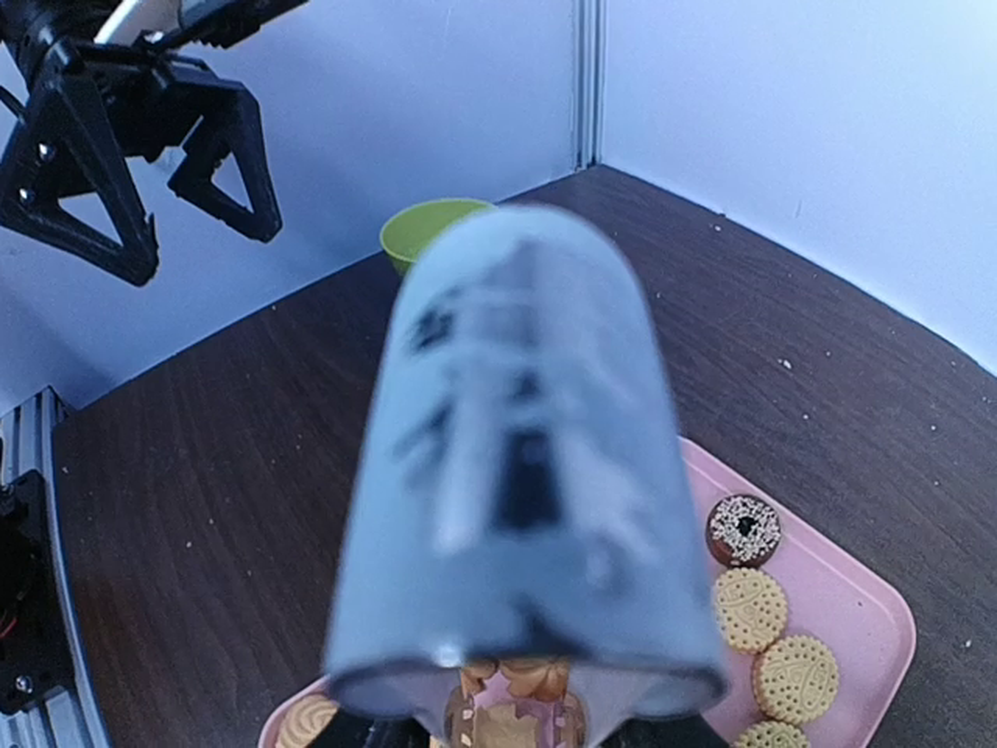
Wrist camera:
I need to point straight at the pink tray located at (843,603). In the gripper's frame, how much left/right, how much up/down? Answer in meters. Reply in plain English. The alignment correction needed for the pink tray located at (843,603) in the gripper's frame is 0.190 m to the right and 0.130 m down.
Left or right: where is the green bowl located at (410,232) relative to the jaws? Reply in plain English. In this image, the green bowl located at (410,232) sits on the gripper's left.
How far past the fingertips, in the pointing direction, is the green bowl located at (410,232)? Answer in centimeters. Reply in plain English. The approach-axis offset between the TCP and the green bowl located at (410,232) is 41.9 cm.
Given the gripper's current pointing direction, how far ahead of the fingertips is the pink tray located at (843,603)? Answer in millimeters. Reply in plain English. Measured along the approach axis, the fingertips are short of the pink tray located at (843,603) by 103 mm.
